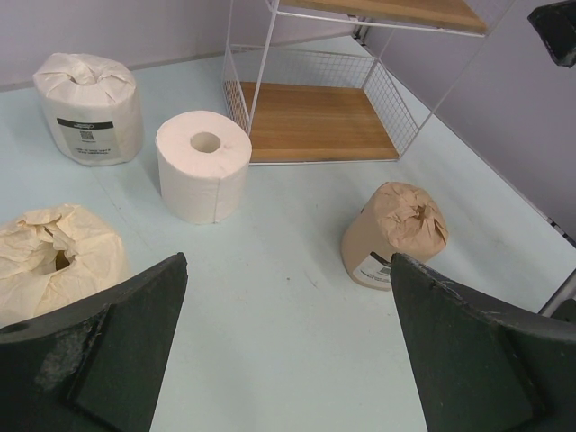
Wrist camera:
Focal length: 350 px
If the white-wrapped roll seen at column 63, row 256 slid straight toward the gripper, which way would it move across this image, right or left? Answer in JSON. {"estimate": "right"}
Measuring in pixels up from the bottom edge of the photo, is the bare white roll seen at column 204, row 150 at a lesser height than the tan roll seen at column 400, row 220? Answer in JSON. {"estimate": "no"}
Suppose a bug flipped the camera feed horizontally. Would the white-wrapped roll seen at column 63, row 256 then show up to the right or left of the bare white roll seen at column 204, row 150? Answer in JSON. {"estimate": "right"}
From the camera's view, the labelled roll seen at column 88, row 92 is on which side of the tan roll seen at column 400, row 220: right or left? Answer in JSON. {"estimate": "left"}
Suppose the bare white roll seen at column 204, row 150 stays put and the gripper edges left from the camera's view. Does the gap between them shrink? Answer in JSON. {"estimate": "yes"}
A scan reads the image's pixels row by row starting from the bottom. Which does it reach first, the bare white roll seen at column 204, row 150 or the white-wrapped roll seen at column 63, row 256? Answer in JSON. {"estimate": "the white-wrapped roll"}
